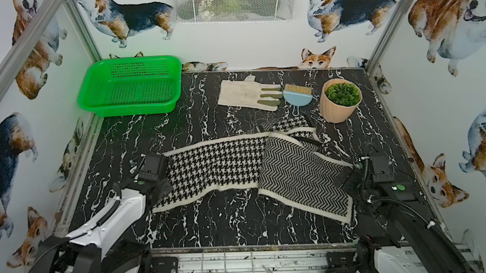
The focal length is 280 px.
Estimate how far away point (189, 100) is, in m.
1.142
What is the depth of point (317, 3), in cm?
104.0
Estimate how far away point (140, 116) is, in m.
1.097
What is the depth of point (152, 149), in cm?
100.5
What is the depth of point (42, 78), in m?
0.838
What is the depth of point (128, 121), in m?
1.078
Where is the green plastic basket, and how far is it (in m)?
(109, 86), 1.185 m
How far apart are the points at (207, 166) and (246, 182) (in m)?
0.143
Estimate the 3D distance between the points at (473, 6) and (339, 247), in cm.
77.3
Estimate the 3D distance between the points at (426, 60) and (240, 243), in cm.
85.2
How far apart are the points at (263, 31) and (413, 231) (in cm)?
81.7
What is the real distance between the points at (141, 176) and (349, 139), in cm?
73.6
